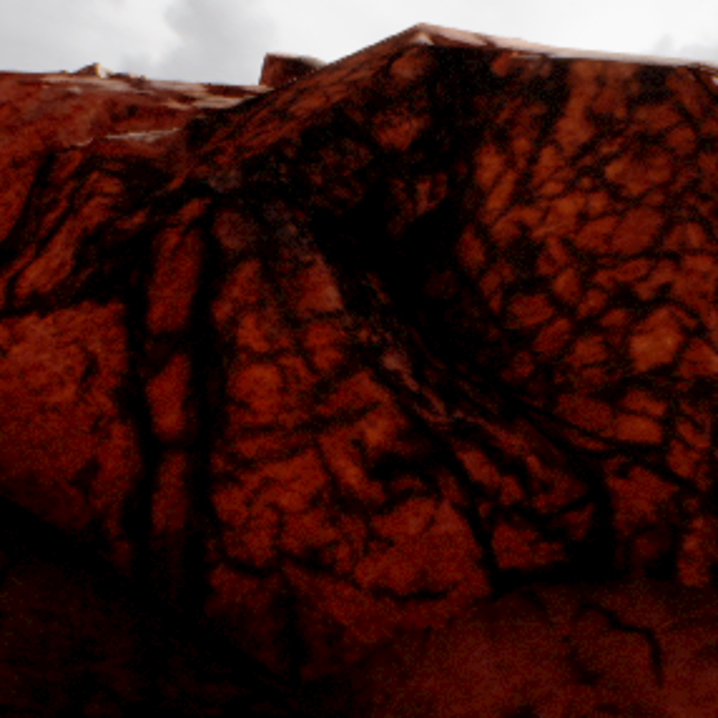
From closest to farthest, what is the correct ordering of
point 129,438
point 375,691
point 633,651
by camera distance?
1. point 633,651
2. point 375,691
3. point 129,438

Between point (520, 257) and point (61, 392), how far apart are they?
5.60 meters

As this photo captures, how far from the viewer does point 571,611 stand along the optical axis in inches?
290

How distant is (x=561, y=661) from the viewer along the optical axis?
6836 millimetres

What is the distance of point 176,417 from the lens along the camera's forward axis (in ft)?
29.5

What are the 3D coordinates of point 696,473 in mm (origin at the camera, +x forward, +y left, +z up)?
(7643, -3240, -1093)

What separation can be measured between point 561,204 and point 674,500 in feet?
11.3

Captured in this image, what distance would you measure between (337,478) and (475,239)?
3294 millimetres

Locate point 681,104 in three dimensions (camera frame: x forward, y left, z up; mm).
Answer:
(8732, -3536, 2789)

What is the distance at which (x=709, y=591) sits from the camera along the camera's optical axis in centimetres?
742

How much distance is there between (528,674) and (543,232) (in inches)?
183

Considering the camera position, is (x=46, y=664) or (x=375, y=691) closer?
(x=46, y=664)

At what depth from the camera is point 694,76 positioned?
8861 mm

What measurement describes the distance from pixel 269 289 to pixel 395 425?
1.93 m

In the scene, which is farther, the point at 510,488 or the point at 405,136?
the point at 405,136

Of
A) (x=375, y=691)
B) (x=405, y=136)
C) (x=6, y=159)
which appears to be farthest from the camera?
(x=6, y=159)

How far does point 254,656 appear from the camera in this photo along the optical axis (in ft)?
26.8

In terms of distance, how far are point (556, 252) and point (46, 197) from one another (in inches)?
272

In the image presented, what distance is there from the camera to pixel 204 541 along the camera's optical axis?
8.58m

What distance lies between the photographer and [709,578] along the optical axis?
7548 mm

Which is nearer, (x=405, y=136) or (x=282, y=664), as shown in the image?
(x=282, y=664)

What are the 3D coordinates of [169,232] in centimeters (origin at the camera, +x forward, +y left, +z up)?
(915, 214, 144)

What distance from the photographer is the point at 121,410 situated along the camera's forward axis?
9249 millimetres
